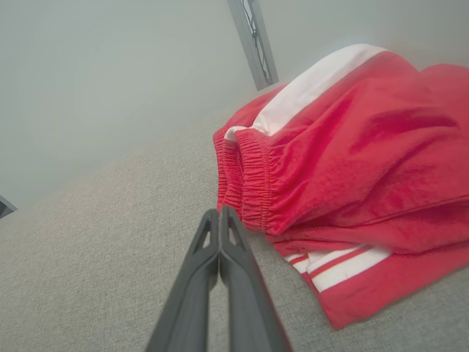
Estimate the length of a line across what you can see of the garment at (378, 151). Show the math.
Physical span ≈ 17.5 cm
Edges: (329, 55), (442, 276)
Span in pixels = √((442 − 329)² + (276 − 55)²) = 248 px
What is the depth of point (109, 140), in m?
0.733
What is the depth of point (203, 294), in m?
0.065
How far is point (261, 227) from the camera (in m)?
0.155
